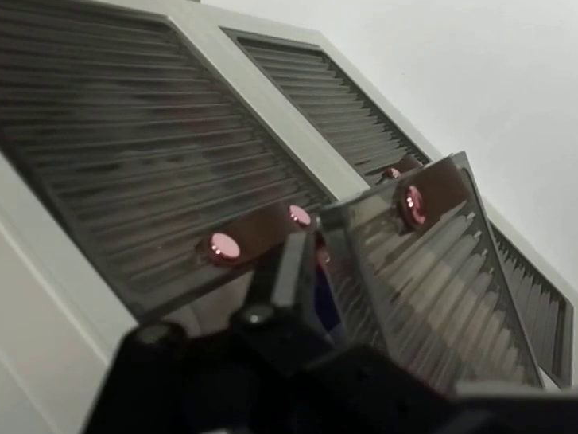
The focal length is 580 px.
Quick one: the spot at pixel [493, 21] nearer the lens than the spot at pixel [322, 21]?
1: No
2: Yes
2

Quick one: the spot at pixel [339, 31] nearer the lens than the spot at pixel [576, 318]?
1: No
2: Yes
1

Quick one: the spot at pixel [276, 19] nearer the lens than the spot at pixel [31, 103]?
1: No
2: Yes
1

